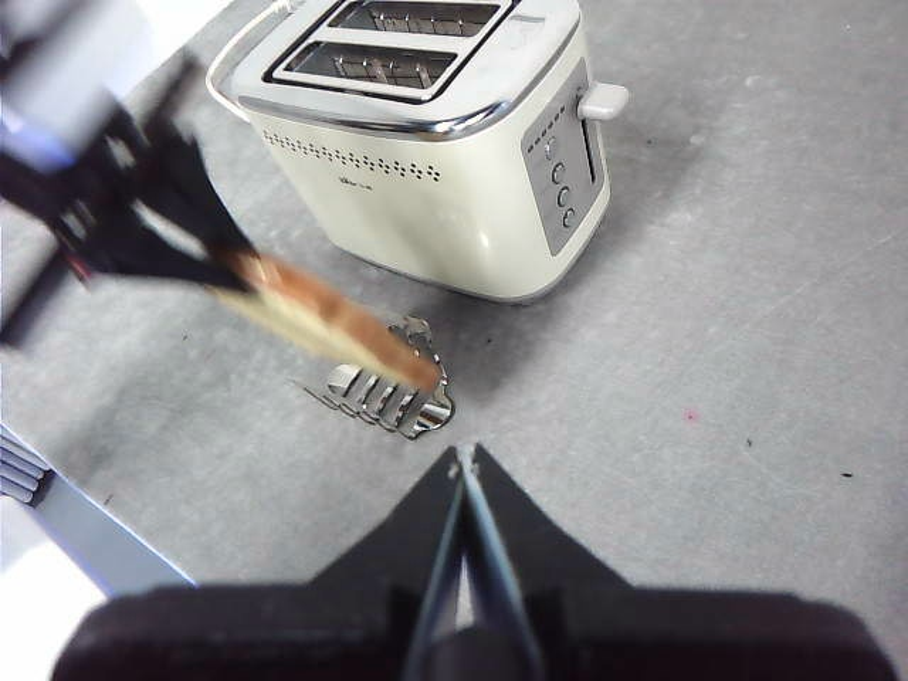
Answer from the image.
<question>If the gripper were to line up with the toaster, would it shift left or right?
[1] left
[2] right</question>
<answer>[1]</answer>
<question>How far ahead, along the approach direction, is the toaster from the gripper fingers?
[1] 0.281 m
[2] 0.551 m
[3] 1.082 m</question>
<answer>[1]</answer>
<question>What's the vertical misalignment between the gripper heading and the toaster, seen in the wrist cam?
[1] down: 0.050 m
[2] up: 0.050 m</question>
<answer>[2]</answer>
